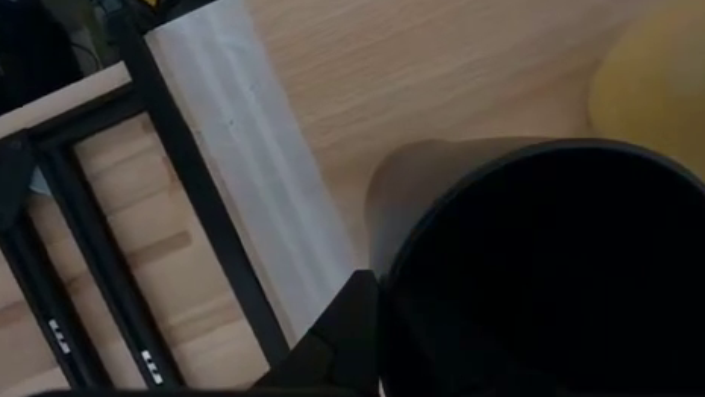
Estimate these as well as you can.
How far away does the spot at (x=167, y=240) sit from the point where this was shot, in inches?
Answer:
14.9 in.
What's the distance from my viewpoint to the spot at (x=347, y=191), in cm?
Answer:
23.5 cm.
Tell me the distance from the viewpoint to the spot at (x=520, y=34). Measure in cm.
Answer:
23.3 cm.
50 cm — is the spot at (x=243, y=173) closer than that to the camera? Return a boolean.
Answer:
True
